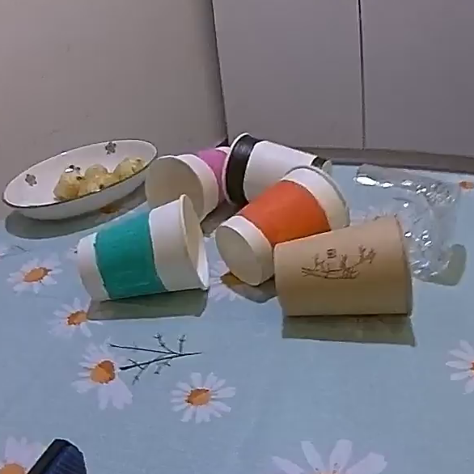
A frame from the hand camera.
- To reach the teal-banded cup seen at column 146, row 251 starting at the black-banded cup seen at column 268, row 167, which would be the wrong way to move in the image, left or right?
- right
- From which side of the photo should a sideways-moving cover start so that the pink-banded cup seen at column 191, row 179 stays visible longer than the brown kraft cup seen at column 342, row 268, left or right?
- right
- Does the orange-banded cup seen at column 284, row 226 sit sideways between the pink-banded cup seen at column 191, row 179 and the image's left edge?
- no
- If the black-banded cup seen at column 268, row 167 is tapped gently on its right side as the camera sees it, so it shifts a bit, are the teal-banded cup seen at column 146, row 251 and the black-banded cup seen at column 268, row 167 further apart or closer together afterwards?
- closer together
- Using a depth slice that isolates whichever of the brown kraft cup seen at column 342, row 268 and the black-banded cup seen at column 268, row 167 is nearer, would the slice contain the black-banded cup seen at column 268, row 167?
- no
